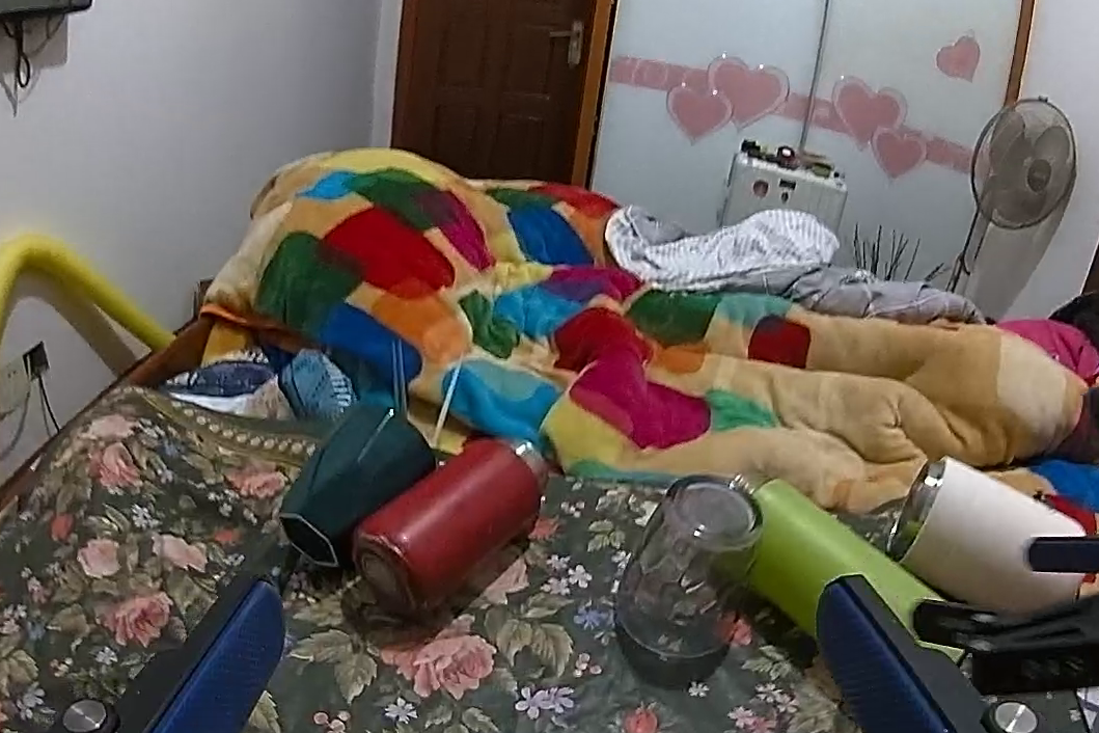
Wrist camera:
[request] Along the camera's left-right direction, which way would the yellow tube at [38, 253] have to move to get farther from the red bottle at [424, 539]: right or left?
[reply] left
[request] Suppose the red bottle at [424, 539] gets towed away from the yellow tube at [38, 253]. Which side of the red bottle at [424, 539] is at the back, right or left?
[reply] left
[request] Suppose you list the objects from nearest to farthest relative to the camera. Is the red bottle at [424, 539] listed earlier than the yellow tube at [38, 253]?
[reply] yes
